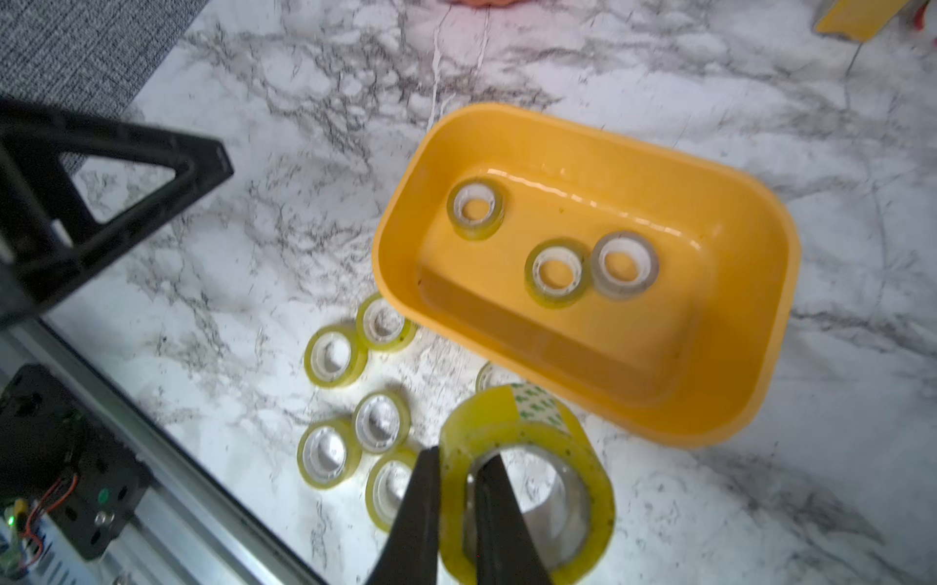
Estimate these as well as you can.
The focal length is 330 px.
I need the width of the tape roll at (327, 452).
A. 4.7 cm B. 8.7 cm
A
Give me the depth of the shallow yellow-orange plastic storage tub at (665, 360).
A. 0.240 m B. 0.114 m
A
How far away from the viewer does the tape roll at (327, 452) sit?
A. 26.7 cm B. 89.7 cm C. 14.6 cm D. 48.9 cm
A
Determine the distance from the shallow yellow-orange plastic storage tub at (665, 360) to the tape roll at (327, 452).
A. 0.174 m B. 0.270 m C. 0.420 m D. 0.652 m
B
